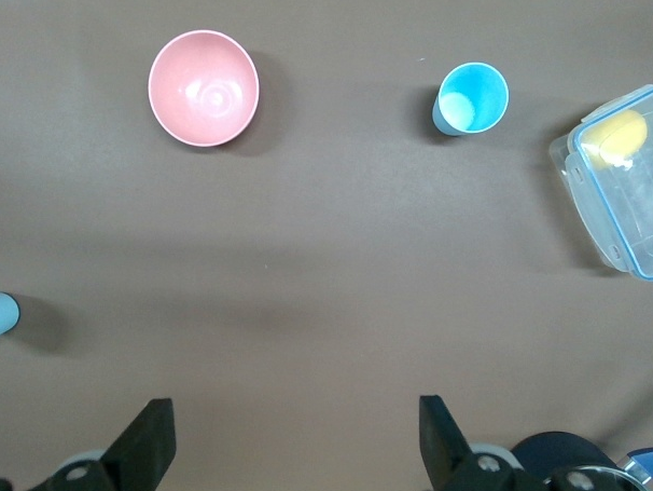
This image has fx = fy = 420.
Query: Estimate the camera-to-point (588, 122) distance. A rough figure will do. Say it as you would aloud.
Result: Forty-six centimetres
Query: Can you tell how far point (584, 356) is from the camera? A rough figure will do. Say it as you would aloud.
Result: Fifty-six centimetres
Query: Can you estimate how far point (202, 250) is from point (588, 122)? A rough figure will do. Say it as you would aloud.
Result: Fifty centimetres
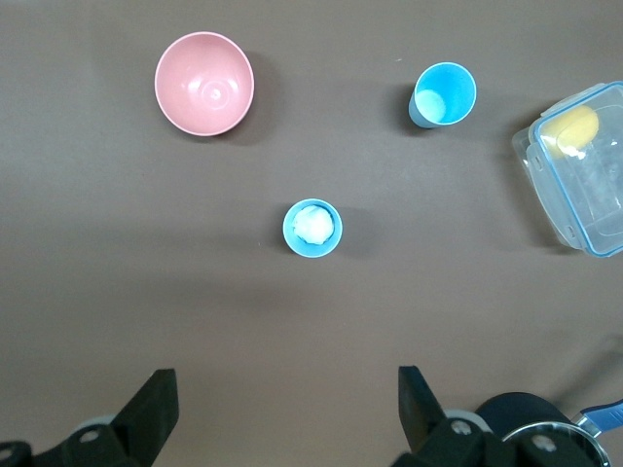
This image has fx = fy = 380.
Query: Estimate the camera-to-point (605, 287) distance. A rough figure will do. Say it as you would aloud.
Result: Fifty-six centimetres
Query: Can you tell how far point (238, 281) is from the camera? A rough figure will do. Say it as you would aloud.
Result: Fifty-eight centimetres
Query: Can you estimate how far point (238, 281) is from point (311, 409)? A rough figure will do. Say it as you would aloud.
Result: Twenty-three centimetres
